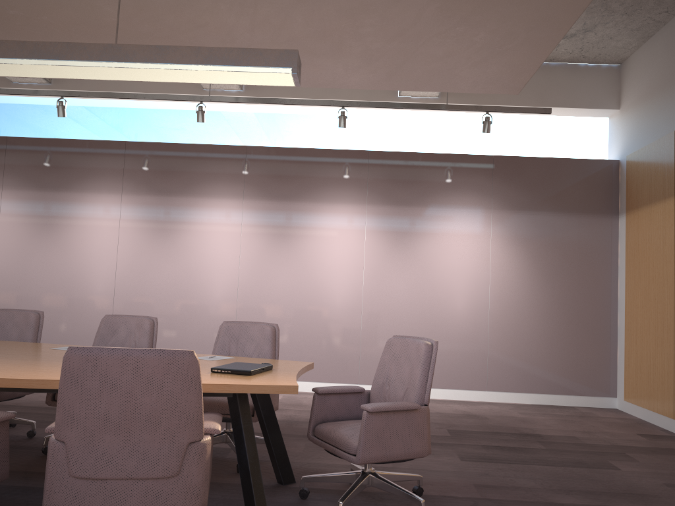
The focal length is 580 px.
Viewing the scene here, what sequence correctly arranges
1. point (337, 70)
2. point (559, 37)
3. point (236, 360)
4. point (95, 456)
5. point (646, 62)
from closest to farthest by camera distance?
point (95, 456)
point (236, 360)
point (559, 37)
point (337, 70)
point (646, 62)

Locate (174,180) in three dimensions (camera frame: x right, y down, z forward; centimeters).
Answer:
(-207, -92, 742)

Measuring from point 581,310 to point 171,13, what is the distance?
223 inches

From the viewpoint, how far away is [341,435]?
3.18m

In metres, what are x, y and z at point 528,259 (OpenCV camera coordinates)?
(2.35, 0.08, 7.20)

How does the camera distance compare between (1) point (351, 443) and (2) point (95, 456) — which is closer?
(2) point (95, 456)

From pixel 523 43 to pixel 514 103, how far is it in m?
3.22

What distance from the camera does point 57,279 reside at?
737 cm

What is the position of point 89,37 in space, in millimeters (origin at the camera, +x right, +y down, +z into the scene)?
(-1930, -1678, 4558)

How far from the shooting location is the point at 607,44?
6.81 m

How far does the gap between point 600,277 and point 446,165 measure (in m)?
2.33

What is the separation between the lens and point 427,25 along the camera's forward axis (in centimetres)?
409

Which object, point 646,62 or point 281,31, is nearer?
point 281,31

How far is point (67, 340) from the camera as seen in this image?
24.0 feet

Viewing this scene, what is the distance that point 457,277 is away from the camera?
7.21m

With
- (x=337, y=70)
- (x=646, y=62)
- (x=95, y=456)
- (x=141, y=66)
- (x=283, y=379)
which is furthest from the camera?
(x=646, y=62)

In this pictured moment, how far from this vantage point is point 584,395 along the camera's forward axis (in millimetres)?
7054

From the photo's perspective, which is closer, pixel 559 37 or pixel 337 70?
pixel 559 37

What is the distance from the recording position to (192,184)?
24.3 feet

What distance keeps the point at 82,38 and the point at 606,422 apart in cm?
613

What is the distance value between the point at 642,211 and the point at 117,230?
628cm

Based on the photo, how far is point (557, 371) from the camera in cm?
709

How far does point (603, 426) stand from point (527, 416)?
0.74 meters
